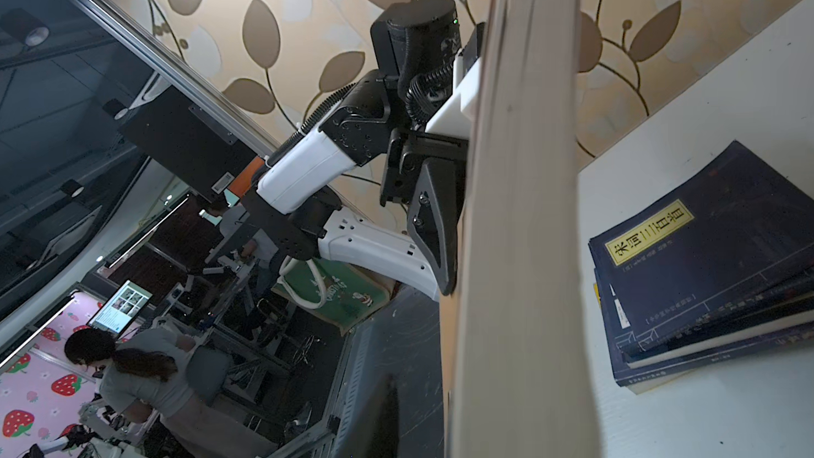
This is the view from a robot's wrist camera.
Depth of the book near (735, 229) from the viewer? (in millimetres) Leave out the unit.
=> 344
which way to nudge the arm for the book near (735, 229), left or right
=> right
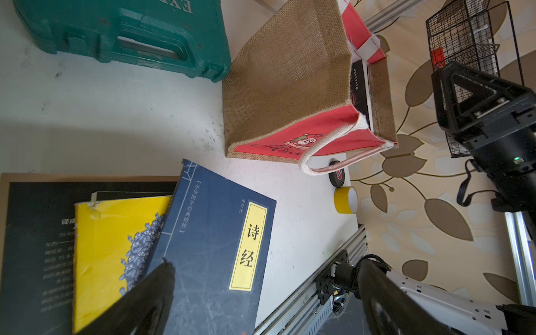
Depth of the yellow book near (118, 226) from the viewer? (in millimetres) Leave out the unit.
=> 149
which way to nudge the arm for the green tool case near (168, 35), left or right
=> left
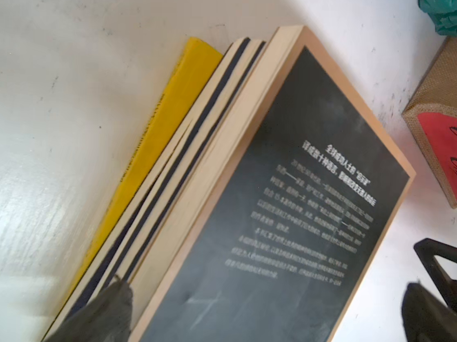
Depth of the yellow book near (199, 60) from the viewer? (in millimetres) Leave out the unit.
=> 173
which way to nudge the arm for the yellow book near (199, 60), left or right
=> left
